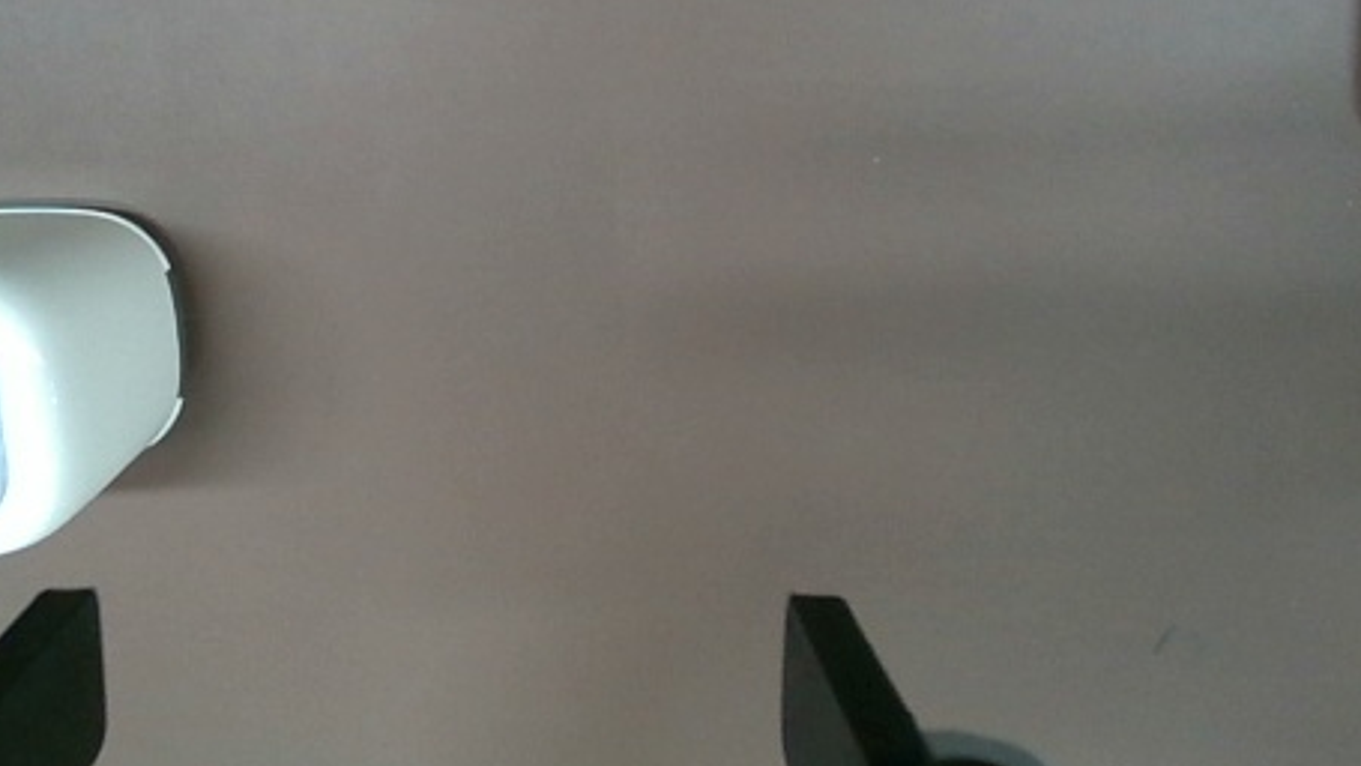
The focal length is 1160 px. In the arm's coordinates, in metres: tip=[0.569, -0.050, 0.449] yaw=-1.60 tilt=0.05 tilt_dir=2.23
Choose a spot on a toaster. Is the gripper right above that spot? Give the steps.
Toaster: pixel (91, 348)
Spot straight below the gripper: (529, 239)
Error right in the image ≈ -0.190 m
Error up in the image ≈ -0.030 m
Image right, in the arm's axes = (cos(yaw), sin(yaw)) = (cos(-1.60), sin(-1.60)) = (-0.029, -1.000)
Image up, in the arm's axes = (-sin(yaw), cos(yaw)) = (1.000, -0.029)
Move = error right × image right + error up × image up = -0.190 × (-0.029, -1.000) + (-0.030) × (1.000, -0.029) = (-0.024, 0.191) m
New position = tip + move = (0.569, -0.050) + (-0.024, 0.191) = (0.545, 0.141) m
Distance to move = √((-0.024)² + 0.191²) = 0.193 m
Lined up (within 0.02 m)? 0.193 ≥ 0.02, so no
